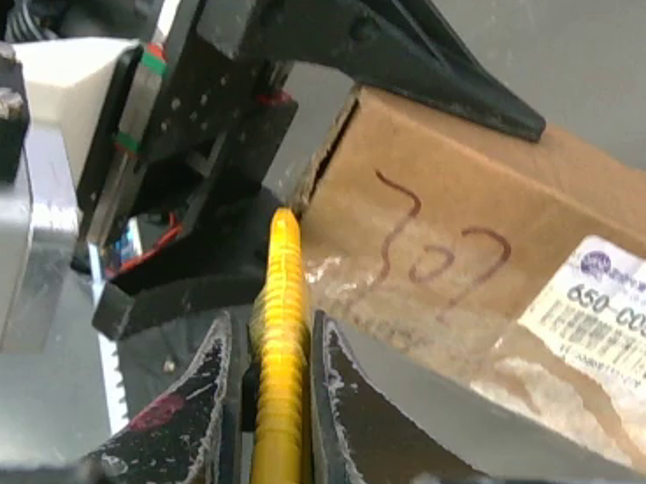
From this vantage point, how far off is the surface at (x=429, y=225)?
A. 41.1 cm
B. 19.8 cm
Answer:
B
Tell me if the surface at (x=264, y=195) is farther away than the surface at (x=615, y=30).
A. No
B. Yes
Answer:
A
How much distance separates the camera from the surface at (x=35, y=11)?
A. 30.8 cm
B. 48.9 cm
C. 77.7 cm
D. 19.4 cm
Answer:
D
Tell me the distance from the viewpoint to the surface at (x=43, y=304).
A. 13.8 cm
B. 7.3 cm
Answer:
A
